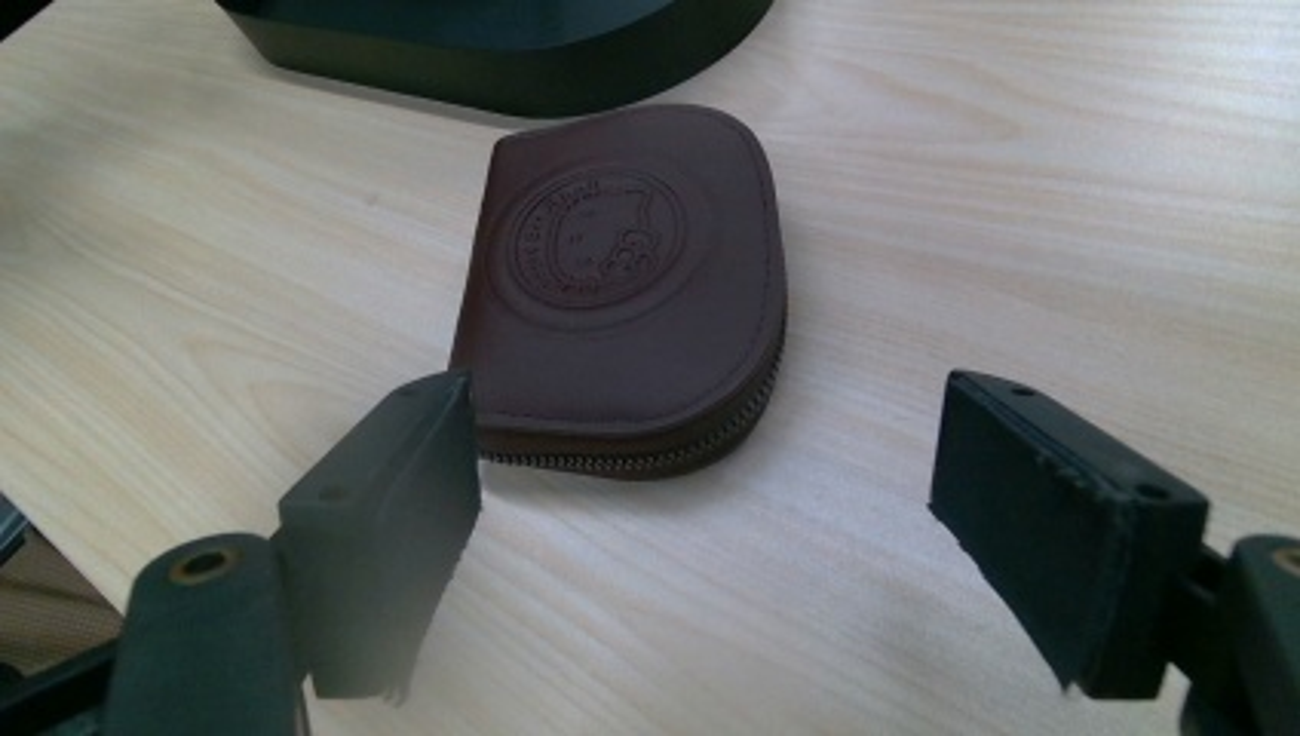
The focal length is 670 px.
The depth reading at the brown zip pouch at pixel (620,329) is 160 mm.
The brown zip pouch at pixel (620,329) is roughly 83 mm across.
